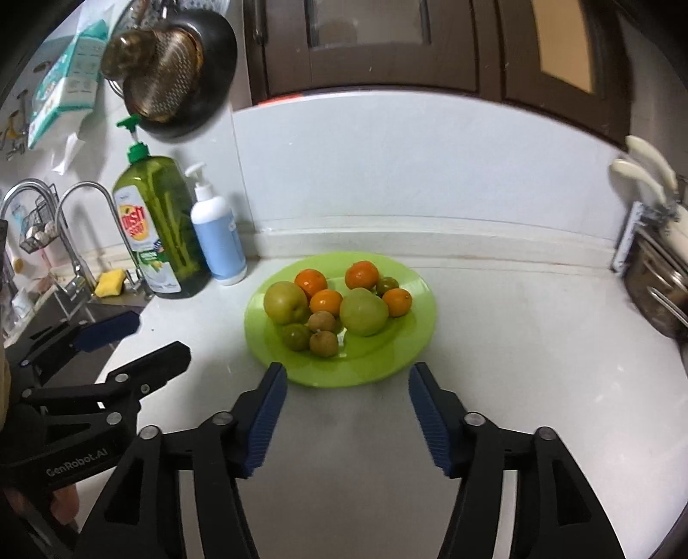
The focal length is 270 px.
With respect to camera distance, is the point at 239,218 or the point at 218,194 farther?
the point at 239,218

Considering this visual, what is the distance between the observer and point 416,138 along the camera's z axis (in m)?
0.304

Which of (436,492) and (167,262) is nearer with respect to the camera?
(436,492)

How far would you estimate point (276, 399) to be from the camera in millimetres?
100

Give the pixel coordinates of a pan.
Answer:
(172,69)

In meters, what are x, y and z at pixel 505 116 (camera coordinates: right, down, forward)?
(0.221, -0.250, 0.258)

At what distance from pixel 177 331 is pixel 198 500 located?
0.336 metres

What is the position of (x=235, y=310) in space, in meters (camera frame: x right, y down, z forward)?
(-0.152, 0.020, 0.340)

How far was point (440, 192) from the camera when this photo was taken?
0.351 m

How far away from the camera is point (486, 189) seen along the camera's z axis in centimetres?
33.6

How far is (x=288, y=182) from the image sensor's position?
364 mm

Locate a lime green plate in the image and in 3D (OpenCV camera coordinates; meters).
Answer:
[413,344], at (0.065, 0.049, 0.254)

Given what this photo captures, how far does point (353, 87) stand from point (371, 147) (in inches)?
4.70

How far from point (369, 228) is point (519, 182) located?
0.253 m

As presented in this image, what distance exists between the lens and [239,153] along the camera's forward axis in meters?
0.335

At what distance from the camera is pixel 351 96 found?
0.904 ft

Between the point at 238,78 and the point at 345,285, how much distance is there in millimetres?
357

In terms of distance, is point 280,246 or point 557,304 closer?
point 557,304

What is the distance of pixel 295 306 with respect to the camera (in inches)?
11.07
